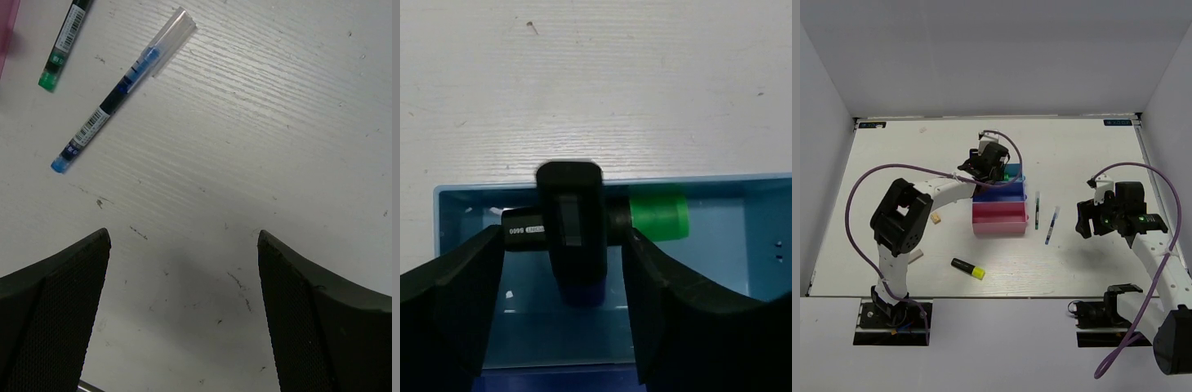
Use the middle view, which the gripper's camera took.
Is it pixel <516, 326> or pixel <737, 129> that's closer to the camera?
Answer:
Pixel <516, 326>.
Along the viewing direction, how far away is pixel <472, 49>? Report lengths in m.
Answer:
0.216 m.
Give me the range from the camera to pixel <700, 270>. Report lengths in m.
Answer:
0.214 m.
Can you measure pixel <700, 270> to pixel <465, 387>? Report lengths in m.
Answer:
0.154 m.
